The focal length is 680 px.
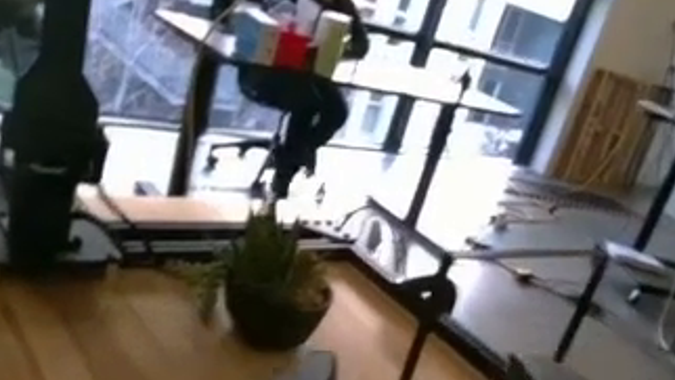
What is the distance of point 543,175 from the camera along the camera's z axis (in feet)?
17.66

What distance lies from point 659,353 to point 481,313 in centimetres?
85.3

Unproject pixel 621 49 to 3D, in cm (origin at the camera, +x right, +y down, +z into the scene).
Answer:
(211.0, -103.4, 506.9)

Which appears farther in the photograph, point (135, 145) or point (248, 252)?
point (135, 145)

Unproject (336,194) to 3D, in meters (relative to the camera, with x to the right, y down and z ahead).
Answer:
(-0.002, 0.031, 3.782)

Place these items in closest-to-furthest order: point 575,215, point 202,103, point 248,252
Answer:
point 248,252
point 202,103
point 575,215

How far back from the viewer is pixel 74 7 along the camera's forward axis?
62.9 cm

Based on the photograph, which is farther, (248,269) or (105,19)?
(105,19)

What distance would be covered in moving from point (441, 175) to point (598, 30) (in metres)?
1.60

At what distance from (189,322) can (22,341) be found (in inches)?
5.78

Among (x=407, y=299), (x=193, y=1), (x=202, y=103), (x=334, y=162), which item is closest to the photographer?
(x=407, y=299)

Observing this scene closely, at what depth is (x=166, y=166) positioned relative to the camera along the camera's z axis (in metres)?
3.41

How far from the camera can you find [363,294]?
78.9 cm

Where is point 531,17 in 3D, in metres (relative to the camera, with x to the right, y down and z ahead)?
(1.411, -1.236, 5.015)

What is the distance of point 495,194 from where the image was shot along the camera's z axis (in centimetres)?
465.9

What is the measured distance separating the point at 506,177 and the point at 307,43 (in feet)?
9.41

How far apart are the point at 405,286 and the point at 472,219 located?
3316 mm

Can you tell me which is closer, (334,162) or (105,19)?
(105,19)

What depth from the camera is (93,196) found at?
78.7 centimetres

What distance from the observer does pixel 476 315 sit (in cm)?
286.4

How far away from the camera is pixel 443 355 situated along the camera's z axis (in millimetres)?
706

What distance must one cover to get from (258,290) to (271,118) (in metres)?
3.21

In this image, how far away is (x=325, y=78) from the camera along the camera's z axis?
8.807ft
